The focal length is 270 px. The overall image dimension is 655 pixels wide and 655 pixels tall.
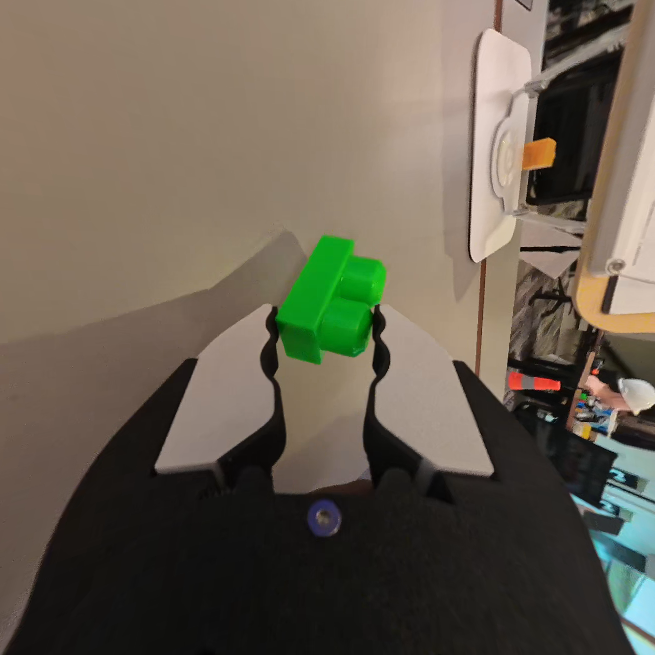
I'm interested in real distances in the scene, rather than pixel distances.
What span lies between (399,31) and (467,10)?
112mm

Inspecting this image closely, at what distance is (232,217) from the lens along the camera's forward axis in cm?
14.1

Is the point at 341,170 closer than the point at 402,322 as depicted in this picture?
No

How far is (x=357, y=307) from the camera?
12.5 cm

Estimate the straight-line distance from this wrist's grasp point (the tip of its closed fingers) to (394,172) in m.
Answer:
0.147

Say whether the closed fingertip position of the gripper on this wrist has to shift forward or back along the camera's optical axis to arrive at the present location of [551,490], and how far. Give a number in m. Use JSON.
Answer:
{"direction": "back", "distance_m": 0.086}

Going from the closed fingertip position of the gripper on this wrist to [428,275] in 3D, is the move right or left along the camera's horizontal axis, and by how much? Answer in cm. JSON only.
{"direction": "right", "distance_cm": 10.6}

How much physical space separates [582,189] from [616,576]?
6.950m

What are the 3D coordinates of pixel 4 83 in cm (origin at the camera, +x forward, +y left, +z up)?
(8.5, 10.0, 7.6)

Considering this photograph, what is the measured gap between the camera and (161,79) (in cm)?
11.1

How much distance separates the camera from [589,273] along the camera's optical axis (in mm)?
260

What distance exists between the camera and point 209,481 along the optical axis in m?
0.060

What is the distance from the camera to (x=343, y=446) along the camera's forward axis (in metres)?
0.244

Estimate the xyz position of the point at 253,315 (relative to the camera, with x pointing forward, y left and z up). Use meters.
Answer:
(0.115, 0.031, 0.005)

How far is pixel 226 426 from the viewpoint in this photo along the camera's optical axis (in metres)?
0.069

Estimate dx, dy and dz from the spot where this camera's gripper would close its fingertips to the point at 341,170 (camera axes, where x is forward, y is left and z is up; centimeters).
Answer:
(3.8, -1.0, 9.5)

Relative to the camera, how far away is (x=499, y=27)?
289 millimetres

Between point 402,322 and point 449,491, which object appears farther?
point 402,322

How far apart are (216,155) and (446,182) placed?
0.765 ft

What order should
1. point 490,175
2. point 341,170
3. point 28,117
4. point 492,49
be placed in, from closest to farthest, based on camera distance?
point 28,117 → point 341,170 → point 492,49 → point 490,175

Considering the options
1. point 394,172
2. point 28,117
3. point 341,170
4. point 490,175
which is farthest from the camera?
point 490,175

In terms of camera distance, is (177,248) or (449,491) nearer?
(449,491)

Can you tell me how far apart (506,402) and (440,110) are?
4.210 metres

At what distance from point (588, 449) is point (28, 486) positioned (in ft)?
9.490

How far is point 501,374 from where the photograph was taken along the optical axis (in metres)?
0.570

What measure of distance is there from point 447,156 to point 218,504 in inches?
12.73

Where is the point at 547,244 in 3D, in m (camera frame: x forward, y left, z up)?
(1.835, -1.468, 0.555)
